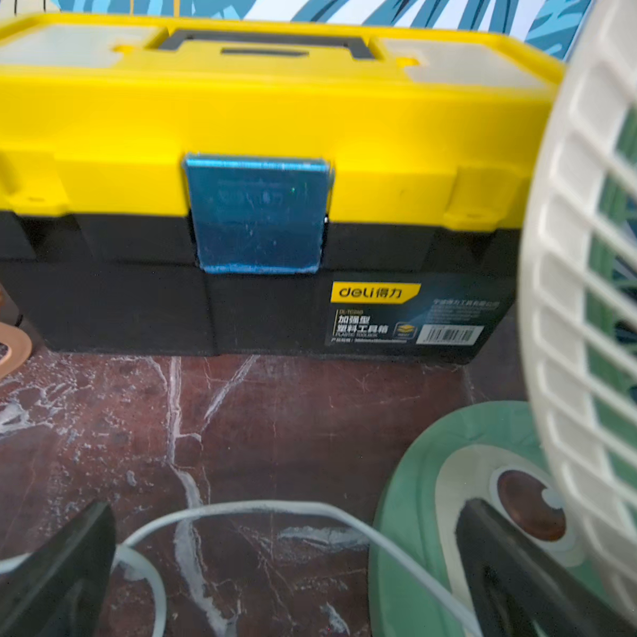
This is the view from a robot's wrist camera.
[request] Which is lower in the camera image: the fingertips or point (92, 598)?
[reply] point (92, 598)
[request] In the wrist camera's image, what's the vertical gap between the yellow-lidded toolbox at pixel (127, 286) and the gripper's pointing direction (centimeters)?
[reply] up 0.6
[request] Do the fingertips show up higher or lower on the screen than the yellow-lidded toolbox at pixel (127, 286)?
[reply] lower
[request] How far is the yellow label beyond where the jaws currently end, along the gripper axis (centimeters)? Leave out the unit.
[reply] 14.3
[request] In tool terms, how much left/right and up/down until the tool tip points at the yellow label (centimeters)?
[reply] right 5.4 / up 0.0
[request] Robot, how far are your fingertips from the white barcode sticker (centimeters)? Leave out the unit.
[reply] 19.5
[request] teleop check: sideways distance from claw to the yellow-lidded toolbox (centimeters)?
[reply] left 9.6
